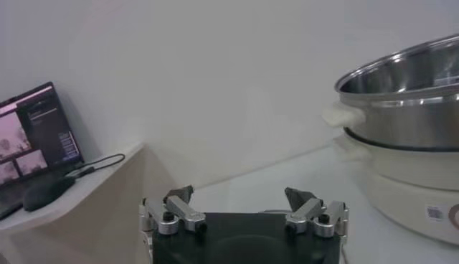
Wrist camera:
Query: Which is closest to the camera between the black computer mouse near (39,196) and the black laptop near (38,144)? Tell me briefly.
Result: Looks like the black computer mouse.
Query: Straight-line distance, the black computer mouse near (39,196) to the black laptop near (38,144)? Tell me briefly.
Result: Just about 0.360 m.
